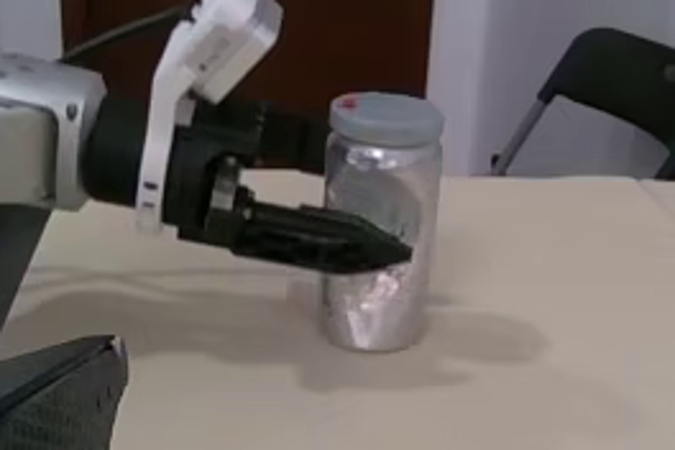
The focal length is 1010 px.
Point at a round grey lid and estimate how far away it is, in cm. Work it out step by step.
Pixel: (377, 118)
Edges: (330, 113), (442, 126)
Size in the image = √((442 − 330)² + (126 − 113)²) = 113 px
Physical size ≈ 4.9 cm
Depth = focal length × physical size ÷ size in the image = 1010 × 4.9 ÷ 113 = 43.8 cm
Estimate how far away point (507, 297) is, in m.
0.536
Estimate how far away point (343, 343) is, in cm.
46.4
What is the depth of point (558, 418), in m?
0.431
